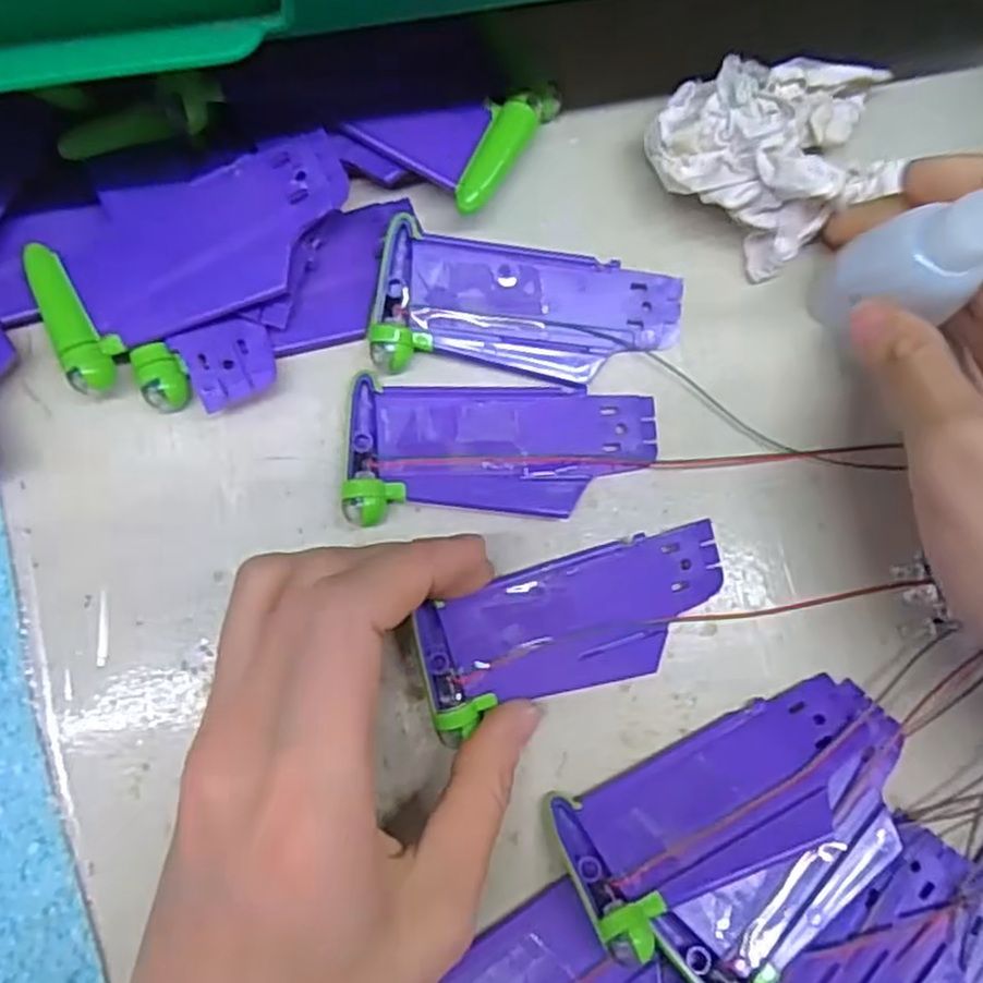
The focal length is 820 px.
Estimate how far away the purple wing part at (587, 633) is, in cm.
23.0
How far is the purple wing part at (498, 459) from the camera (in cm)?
23.7
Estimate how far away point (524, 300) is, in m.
0.238
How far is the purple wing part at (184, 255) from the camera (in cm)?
22.6
